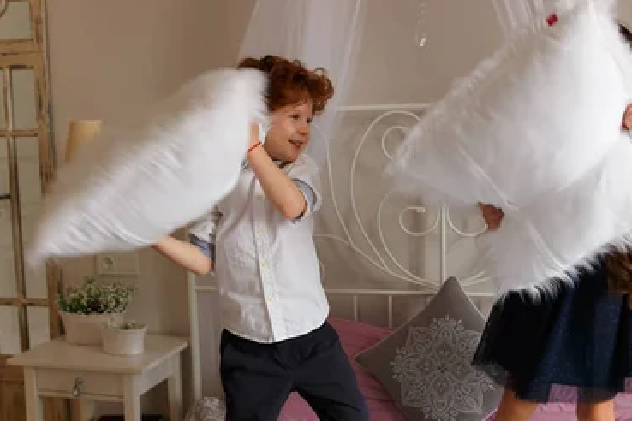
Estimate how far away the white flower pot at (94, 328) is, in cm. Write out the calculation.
Edge pixels: (60, 317), (125, 319)
Actual size ≈ 21.2 cm
Size in the image = √((125 - 60)² + (319 - 317)²) = 65 px
Focal length ≈ 750 px
Depth = focal length × actual size / size in the image = 750 × 21.2 / 65 = 244.6 cm
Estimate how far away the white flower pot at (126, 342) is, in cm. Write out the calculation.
Edge pixels: (101, 340), (145, 340)
Actual size ≈ 13.8 cm
Size in the image = 145 - 101 = 44 px
Depth = focal length × actual size / size in the image = 750 × 13.8 / 44 = 235.2 cm
